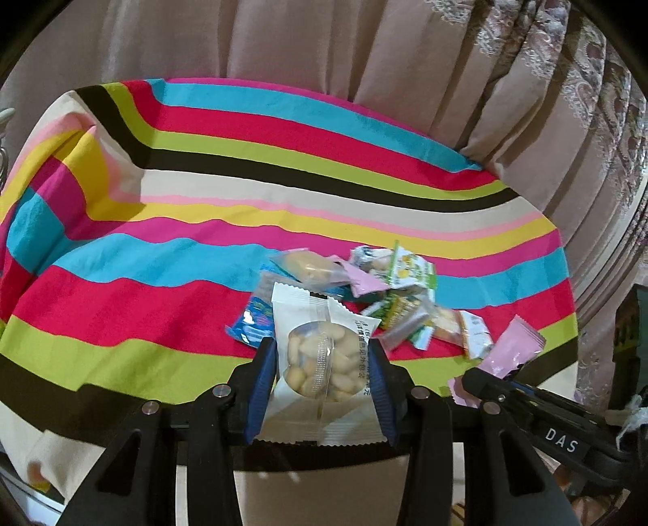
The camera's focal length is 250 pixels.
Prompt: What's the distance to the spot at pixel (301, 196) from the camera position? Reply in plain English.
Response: Maybe 0.383m.

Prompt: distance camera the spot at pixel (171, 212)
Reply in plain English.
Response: 0.269m.

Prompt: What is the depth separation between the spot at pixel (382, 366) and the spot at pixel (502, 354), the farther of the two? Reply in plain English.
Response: The spot at pixel (502, 354) is 0.044m farther back.

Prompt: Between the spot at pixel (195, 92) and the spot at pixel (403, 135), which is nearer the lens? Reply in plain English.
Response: The nearer one is the spot at pixel (195, 92).

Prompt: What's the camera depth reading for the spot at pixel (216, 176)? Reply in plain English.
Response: Close to 0.346m.

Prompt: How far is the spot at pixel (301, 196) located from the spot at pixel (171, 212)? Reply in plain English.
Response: Straight line: 0.202m.

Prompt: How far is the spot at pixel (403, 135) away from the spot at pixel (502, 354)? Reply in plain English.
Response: It's about 0.512m.

